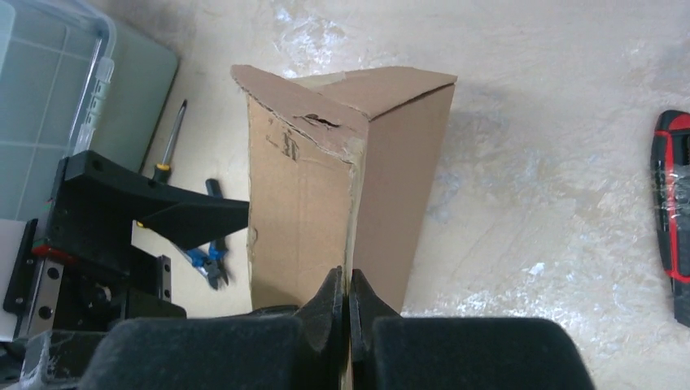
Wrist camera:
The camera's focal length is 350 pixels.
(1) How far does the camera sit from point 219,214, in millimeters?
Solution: 242 millimeters
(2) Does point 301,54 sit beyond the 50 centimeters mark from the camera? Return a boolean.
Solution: False
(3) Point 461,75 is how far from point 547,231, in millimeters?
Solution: 180 millimeters
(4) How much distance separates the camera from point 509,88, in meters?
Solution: 0.349 meters
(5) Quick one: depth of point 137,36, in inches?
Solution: 16.6 inches
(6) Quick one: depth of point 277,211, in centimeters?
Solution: 19.1 centimeters
